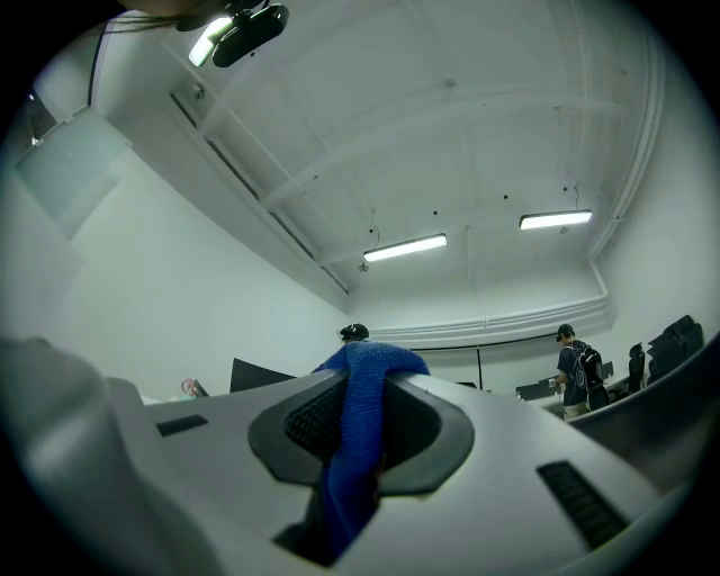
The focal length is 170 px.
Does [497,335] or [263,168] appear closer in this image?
[263,168]

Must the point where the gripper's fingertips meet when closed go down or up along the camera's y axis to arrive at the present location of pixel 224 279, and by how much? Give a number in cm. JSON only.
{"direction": "up", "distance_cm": 14.3}

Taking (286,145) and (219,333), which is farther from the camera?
(286,145)

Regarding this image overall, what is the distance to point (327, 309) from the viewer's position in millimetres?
3235

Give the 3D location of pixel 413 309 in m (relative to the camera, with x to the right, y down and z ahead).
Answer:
(0.924, 0.432, 3.180)

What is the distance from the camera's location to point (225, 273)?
1.628 m

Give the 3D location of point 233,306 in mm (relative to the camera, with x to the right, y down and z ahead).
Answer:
(-1504, 218, 1650)

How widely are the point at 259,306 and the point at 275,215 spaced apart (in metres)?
1.589

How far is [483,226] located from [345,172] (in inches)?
84.51

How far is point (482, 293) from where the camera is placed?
266.3 cm

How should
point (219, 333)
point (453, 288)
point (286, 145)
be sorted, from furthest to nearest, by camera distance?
point (453, 288) → point (286, 145) → point (219, 333)

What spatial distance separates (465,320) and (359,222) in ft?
7.584

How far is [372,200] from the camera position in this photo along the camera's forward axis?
2314mm

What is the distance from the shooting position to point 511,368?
2198mm

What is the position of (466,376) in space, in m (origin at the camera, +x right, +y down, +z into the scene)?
(1.769, 1.559, 2.528)

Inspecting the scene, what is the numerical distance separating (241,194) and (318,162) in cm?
128.1

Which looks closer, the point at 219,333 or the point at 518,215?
the point at 219,333

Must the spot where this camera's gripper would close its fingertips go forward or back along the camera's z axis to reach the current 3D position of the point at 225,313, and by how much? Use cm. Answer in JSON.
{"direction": "forward", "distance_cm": 144.6}

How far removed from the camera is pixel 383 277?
3.682 meters

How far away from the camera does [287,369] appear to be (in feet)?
6.907

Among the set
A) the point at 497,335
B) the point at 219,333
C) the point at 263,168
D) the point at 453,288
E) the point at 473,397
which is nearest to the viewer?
the point at 473,397

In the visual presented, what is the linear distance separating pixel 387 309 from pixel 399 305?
275 mm

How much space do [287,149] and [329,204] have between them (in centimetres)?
97.9

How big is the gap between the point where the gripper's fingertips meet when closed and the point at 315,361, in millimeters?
2882

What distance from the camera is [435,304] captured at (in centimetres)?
300.5

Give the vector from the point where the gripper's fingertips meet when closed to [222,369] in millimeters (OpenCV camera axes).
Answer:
(-1497, 811, 1265)

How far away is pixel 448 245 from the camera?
2672 mm
